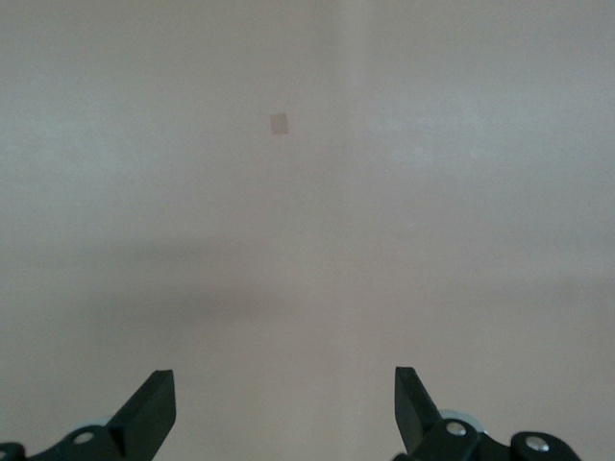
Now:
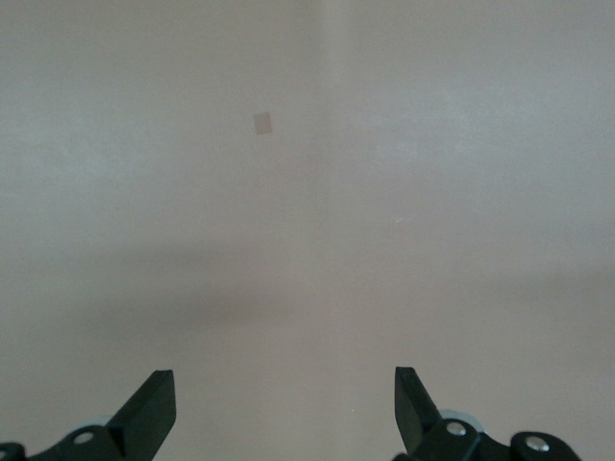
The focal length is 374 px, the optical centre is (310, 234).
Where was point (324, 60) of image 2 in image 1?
[342, 63]
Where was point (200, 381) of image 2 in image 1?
[208, 379]
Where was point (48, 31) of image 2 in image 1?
[67, 25]
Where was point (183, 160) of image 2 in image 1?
[198, 158]
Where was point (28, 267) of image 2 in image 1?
[39, 260]
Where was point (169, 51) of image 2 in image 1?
[188, 48]
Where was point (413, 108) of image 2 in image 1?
[430, 113]
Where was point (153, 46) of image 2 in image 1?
[172, 43]
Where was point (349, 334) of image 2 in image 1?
[358, 336]
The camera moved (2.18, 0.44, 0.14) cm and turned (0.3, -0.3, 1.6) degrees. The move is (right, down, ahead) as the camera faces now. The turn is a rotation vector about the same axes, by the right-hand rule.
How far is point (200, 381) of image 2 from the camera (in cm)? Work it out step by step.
In image 1: (208, 379)
Lens distortion: small
With the camera's turn undone = (208, 379) rotated by (-0.3, 0.3, -1.6) degrees = (214, 384)
Shift in x = 214 − 200 = 14 px
Pixels from centre = 214 − 310 = -96 px
Depth = (focal length × move right − pixels from centre × move ahead) ÷ shift = (374 × 2.18 − (-96) × 0.14) ÷ 14 = (815.32 − (-13.44)) ÷ 14 = 828.76 ÷ 14 = 59.2 cm
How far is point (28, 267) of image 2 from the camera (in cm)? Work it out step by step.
In image 1: (39, 260)
Lens distortion: small
With the camera's turn undone = (39, 260) rotated by (-0.3, 0.3, -1.6) degrees = (43, 269)
Shift in x = 43 − 28 = 15 px
Pixels from centre = 43 − 310 = -267 px
Depth = (focal length × move right − pixels from centre × move ahead) ÷ shift = (374 × 2.18 − (-267) × 0.14) ÷ 15 = (815.32 − (-37.38)) ÷ 15 = 852.7 ÷ 15 = 56.8 cm
